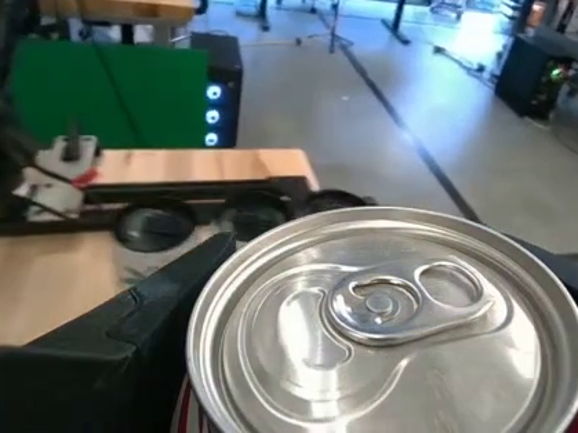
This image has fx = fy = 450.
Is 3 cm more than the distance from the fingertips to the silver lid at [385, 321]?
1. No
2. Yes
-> 1. No
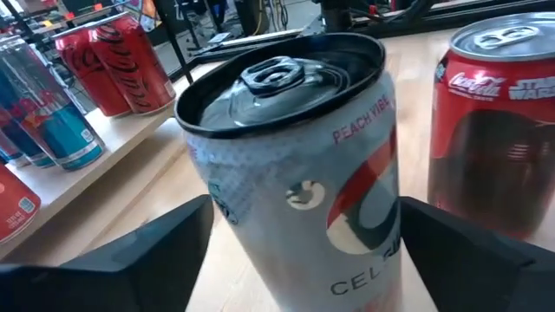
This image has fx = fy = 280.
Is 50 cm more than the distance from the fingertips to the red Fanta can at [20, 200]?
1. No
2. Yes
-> 2. Yes
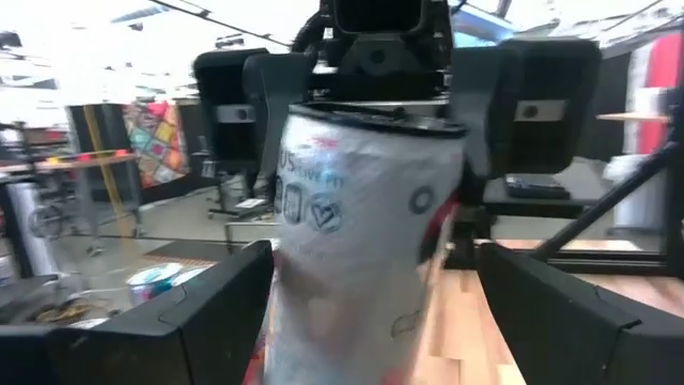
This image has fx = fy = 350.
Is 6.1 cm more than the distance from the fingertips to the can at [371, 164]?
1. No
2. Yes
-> 2. Yes
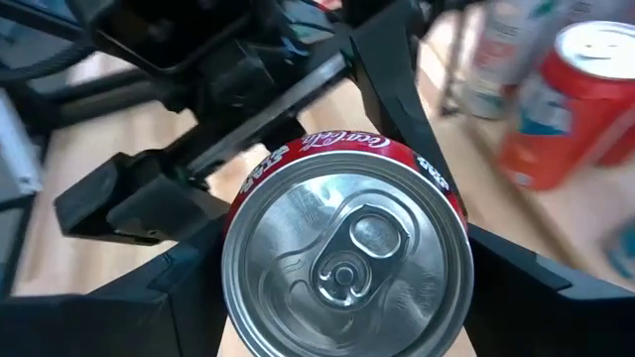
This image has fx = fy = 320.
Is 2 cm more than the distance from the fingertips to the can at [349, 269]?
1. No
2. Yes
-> 1. No
